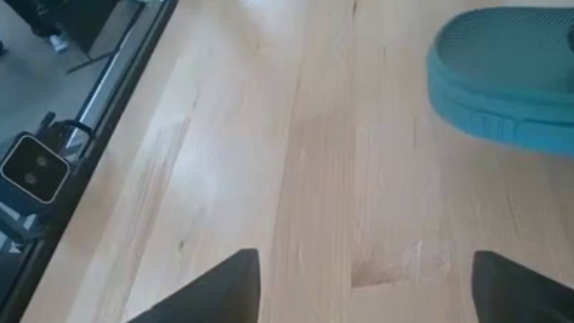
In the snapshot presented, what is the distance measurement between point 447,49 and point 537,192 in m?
0.077

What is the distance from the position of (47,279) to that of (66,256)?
1.9cm

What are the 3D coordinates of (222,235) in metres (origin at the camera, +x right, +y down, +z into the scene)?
(-0.038, 0.045, 0.285)

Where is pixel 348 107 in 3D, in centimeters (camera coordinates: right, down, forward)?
(4.1, -3.5, 30.9)

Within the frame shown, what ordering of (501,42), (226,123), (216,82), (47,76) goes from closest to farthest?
1. (501,42)
2. (226,123)
3. (216,82)
4. (47,76)

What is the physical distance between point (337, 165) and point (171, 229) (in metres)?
0.119

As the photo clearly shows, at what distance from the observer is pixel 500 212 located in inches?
8.05

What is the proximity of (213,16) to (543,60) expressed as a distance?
0.395 meters

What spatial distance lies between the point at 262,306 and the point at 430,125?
0.136 m

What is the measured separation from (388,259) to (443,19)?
0.191m

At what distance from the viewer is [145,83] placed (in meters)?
0.486

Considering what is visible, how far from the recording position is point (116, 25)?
231.8 cm

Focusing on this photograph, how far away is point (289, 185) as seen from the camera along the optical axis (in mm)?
286

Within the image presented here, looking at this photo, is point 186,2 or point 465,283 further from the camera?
point 186,2

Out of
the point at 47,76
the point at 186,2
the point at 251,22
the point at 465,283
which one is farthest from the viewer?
the point at 47,76

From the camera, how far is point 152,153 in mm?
390

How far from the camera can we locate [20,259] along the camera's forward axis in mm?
357

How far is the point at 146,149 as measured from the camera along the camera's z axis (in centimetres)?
39.9

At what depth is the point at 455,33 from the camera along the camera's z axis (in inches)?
8.71

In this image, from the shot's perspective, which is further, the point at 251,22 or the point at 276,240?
the point at 251,22

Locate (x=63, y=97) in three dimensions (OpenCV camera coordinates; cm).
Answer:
(-95.5, -26.9, 213.8)

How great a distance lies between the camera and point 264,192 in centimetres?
29.3
